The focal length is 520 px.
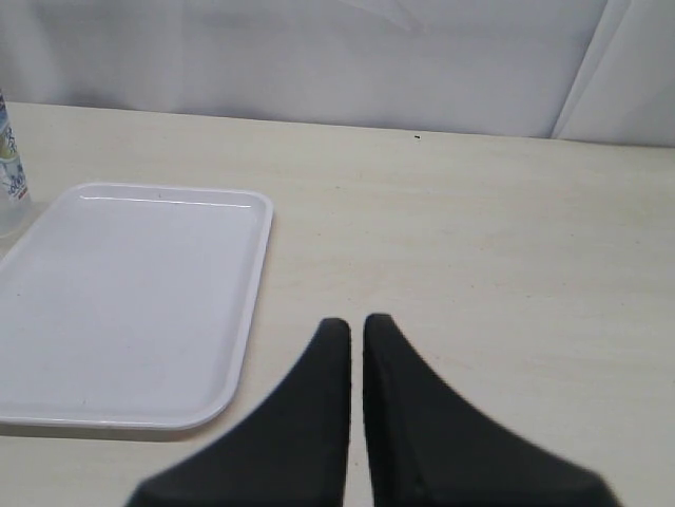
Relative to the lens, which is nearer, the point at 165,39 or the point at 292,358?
the point at 292,358

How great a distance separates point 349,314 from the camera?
0.394m

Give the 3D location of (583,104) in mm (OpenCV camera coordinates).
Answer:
(301, -158, 639)

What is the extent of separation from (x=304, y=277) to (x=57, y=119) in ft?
1.447

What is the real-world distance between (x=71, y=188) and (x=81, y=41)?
25.6 centimetres

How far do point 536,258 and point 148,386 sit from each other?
13.16 inches

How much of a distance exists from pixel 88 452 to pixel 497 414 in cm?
24.2

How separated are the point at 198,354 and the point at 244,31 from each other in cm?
42.8

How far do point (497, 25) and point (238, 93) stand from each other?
32.5 cm

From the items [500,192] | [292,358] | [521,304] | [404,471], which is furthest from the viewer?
[500,192]

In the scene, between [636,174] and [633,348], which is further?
[636,174]

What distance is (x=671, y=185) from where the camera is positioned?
1.944 ft

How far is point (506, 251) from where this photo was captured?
0.472m

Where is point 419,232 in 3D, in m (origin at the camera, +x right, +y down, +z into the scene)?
(0.078, -0.001, 0.490)

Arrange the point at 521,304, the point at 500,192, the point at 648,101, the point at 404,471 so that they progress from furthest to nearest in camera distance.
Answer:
the point at 648,101
the point at 500,192
the point at 521,304
the point at 404,471

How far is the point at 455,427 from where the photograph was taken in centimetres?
7.0

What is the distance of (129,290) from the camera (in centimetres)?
40.3

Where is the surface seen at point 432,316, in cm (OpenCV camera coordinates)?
(7.4, 6.3, 39.7)

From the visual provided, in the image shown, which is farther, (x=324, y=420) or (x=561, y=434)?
(x=561, y=434)

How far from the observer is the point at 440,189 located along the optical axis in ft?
1.844

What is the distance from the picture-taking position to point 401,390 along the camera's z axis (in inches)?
3.20

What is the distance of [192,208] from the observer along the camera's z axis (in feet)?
1.657

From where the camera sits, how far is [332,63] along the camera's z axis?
642mm
